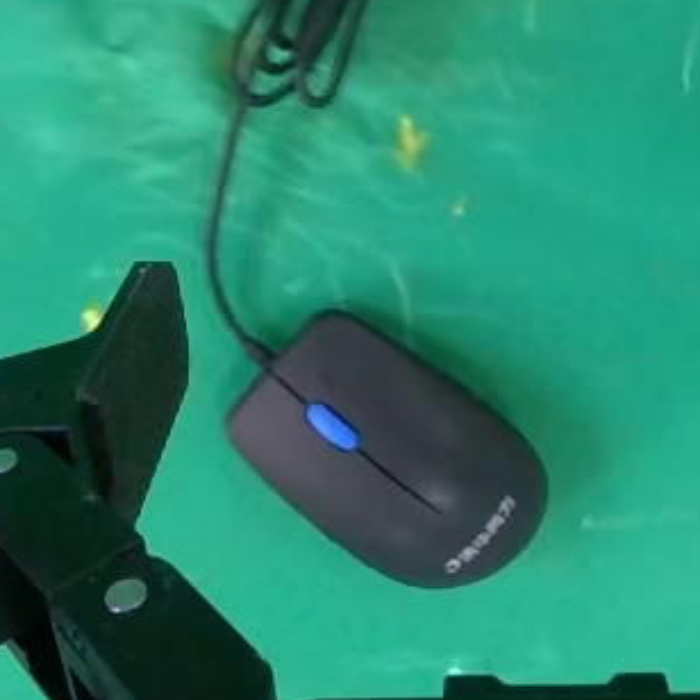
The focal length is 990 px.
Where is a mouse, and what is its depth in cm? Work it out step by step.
Location: (394, 460)
Edges: (332, 537), (454, 378)
Span in the image = √((454 − 332)² + (537 − 378)²) = 200 px
Physical span ≈ 5.9 cm
Depth = focal length × physical span ÷ span in the image = 990 × 5.9 ÷ 200 = 29.2 cm
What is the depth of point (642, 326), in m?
0.326
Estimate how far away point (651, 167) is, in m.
0.307
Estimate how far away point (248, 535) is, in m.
0.303
